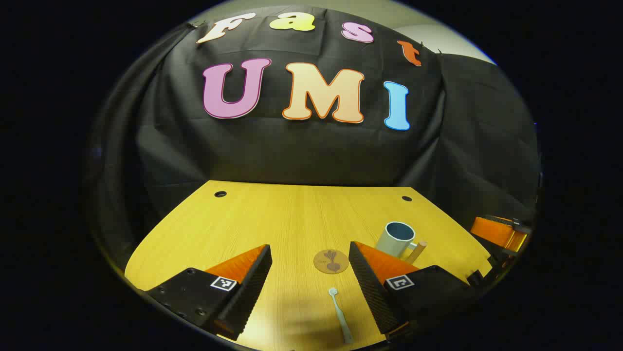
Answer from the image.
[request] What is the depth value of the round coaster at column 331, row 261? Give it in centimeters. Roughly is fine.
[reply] 30
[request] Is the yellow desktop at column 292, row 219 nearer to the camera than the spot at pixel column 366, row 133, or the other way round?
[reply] yellow desktop at column 292, row 219
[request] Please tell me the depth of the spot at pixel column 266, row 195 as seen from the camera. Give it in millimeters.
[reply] 577
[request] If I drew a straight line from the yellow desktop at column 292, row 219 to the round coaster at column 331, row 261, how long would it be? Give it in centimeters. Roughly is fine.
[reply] 20
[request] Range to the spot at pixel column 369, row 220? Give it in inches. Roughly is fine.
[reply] 19
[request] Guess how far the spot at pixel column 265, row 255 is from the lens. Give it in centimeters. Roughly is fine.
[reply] 12
